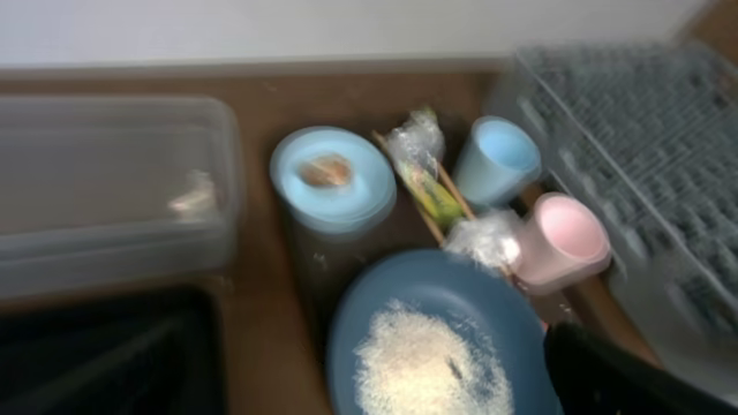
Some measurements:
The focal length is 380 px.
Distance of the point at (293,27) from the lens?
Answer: The estimated depth of the point at (293,27) from the camera is 50.8cm.
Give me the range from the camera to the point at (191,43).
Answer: The point at (191,43) has a depth from the camera of 47.8cm.
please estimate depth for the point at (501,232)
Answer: Measured from the camera, the point at (501,232) is 41.3cm away.
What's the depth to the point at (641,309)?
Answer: The point at (641,309) is at a depth of 42.1cm.
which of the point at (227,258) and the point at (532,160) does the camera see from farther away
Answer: Depth comparison of the point at (227,258) and the point at (532,160): the farther is the point at (532,160).
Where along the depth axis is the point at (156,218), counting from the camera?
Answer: In camera coordinates, the point at (156,218) has a depth of 36.6cm.
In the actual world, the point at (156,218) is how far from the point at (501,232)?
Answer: The Euclidean distance from the point at (156,218) to the point at (501,232) measures 35.8cm.
